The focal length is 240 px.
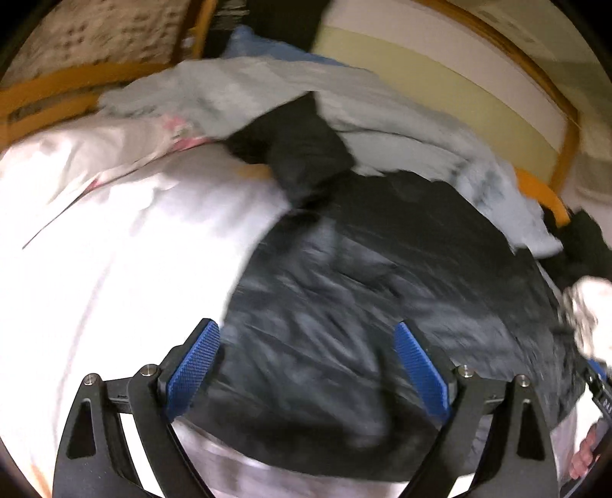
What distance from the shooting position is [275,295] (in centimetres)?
17.2

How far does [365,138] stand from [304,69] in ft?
0.941

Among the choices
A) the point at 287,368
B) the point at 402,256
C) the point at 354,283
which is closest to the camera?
the point at 287,368

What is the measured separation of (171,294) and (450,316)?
0.794 feet

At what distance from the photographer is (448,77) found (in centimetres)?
66.0

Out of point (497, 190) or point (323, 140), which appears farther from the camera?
point (497, 190)

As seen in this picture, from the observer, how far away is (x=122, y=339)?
11.9 cm

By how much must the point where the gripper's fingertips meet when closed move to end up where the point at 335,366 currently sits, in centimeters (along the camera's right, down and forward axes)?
(2.0, 3.7, 1.1)

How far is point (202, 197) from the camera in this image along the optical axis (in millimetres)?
297

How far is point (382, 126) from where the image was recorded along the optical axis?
1.676ft

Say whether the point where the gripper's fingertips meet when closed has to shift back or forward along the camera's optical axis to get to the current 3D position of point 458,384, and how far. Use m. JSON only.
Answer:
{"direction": "back", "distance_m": 0.071}

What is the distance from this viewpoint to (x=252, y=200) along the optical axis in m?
0.322

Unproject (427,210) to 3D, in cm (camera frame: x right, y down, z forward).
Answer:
(21.3, -7.9, 36.5)

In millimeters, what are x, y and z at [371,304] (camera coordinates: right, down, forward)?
(54, 39, 183)

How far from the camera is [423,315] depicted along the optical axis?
18.2cm

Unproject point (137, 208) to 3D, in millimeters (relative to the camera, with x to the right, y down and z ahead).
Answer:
(-210, -60, 237)

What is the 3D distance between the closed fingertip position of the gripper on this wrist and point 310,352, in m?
0.031

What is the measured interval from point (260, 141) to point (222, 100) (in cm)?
18.5

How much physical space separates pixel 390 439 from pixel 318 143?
392 mm

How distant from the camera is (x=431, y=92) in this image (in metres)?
0.727

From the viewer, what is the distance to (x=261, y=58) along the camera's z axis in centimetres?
51.9

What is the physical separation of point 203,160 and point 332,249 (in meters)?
0.355

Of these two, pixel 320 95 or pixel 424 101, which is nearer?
pixel 320 95

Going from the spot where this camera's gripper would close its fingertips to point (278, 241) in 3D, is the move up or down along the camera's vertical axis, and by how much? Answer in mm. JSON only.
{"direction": "up", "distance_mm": 49}

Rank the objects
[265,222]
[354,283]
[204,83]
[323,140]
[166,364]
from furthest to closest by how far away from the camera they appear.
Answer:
[204,83]
[323,140]
[265,222]
[354,283]
[166,364]

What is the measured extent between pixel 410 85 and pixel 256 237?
0.993 m

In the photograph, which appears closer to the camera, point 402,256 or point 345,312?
point 345,312
